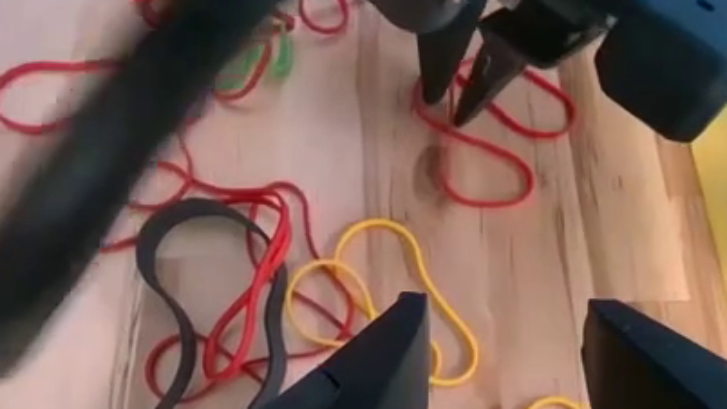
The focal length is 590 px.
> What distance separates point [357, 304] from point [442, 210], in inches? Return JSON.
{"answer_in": 2.1}
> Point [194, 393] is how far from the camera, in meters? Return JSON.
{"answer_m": 0.213}
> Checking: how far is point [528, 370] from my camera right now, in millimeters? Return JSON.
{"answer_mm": 217}
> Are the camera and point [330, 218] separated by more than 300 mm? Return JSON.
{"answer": false}
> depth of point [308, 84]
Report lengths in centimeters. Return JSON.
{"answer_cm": 26.9}
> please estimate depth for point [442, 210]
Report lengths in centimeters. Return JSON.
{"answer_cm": 24.4}
